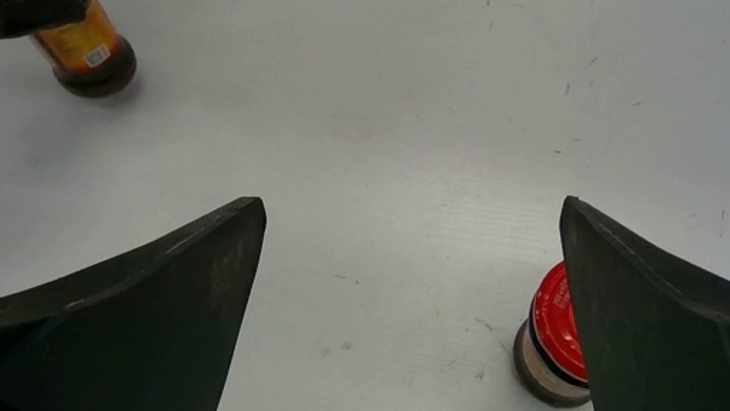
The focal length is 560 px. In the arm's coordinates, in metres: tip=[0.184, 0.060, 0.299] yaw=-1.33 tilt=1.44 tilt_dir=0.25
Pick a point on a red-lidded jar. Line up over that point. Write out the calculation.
Red-lidded jar: at (549, 361)
Where the gripper would land: (440, 383)
Error right in the picture ≈ 0.060 m
Error up in the picture ≈ -0.008 m, after correcting for the viewing angle (in raw pixels, the point is above the landing spot)
Picture right, in the arm's axes = (cos(yaw), sin(yaw)) = (cos(-1.33), sin(-1.33)) = (0.238, -0.971)
Picture up, in the arm's axes = (-sin(yaw), cos(yaw)) = (0.971, 0.238)
Move = error right * picture right + error up * picture up = 0.060 * (0.238, -0.971) + (-0.008) * (0.971, 0.238) = (0.007, -0.060) m
New position = tip + move = (0.184, 0.060) + (0.007, -0.060) = (0.191, 0.000) m
Distance to move = sqrt(0.007^2 + (-0.060)^2) = 0.060 m
Lined up already (within 0.02 m)? 0.060 >= 0.02, so no
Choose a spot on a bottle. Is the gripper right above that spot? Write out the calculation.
Bottle: at (93, 57)
Where the gripper would land: (440, 383)
Error right in the picture ≈ -0.287 m
Error up in the picture ≈ 0.237 m
Picture right, in the arm's axes = (cos(yaw), sin(yaw)) = (cos(-1.33), sin(-1.33)) = (0.238, -0.971)
Picture up, in the arm's axes = (-sin(yaw), cos(yaw)) = (0.971, 0.238)
Move = error right * picture right + error up * picture up = -0.287 * (0.238, -0.971) + 0.237 * (0.971, 0.238) = (0.162, 0.335) m
New position = tip + move = (0.184, 0.060) + (0.162, 0.335) = (0.346, 0.395) m
Distance to move = sqrt(0.162^2 + 0.335^2) = 0.372 m
Lined up (within 0.02 m)? 0.372 >= 0.02, so no
